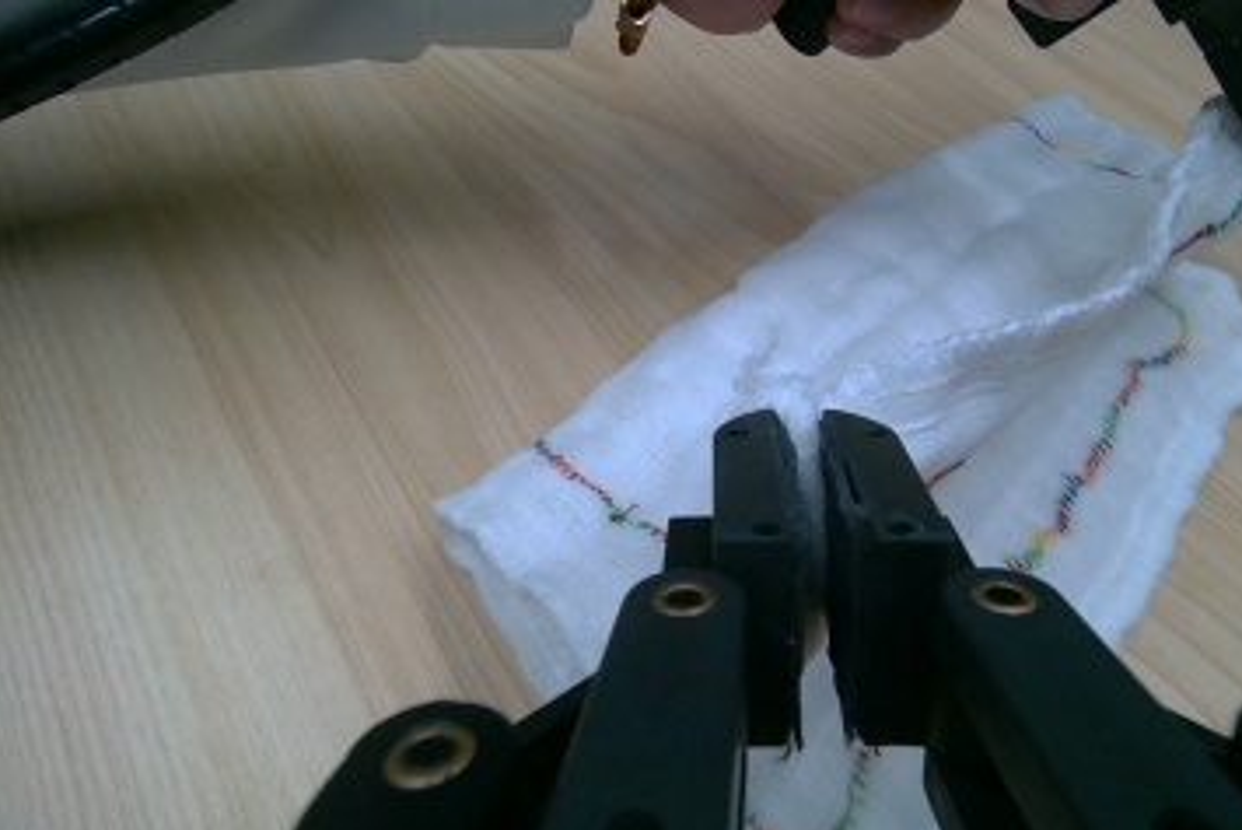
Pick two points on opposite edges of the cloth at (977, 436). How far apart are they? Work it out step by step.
True span ≈ 15.0 cm
Edges: (822, 222), (1122, 635)
Apparent span = sqrt((1122 - 822)^2 + (635 - 222)^2) = 510 px
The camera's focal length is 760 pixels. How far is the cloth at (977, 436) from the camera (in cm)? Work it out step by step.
Depth = focal length * true span / apparent span = 760 * 15.0 / 510 = 22.4 cm
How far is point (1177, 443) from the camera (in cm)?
22.4
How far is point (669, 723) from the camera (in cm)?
5.4
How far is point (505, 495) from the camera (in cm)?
18.3
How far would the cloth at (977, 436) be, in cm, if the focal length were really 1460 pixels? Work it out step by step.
Depth = focal length * true span / apparent span = 1460 * 15.0 / 510 = 42.9 cm
